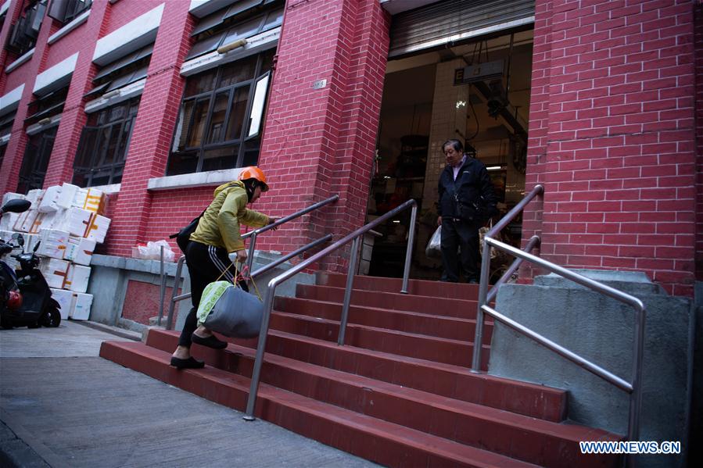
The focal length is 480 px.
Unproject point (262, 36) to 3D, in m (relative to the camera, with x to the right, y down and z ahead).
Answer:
(-1.49, -3.31, 7.98)

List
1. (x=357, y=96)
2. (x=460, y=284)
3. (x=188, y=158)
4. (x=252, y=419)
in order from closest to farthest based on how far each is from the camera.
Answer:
(x=252, y=419) < (x=460, y=284) < (x=357, y=96) < (x=188, y=158)

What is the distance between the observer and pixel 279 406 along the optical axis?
134 inches

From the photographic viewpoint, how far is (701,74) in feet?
12.8

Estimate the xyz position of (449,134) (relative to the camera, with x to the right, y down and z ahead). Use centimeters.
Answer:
(192, -195, 934)

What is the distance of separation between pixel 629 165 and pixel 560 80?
103 cm

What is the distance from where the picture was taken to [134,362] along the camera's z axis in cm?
473

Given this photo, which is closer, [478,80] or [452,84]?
[478,80]

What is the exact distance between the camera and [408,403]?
3166 millimetres

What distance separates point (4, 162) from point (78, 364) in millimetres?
13473

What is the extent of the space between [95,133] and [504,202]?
979 cm

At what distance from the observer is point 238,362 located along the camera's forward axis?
14.0ft

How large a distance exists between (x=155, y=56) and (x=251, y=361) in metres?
8.10

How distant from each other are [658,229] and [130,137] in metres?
9.92

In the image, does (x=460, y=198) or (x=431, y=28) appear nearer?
(x=460, y=198)

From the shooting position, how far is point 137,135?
9.44 metres

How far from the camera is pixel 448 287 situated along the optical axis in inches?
189

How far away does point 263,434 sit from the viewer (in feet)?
10.3

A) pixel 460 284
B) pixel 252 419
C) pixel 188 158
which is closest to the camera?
pixel 252 419

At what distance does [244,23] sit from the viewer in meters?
8.73

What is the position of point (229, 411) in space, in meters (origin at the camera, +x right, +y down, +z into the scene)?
(-0.93, 1.35, 3.63)

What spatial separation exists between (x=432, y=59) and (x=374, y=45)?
323 cm
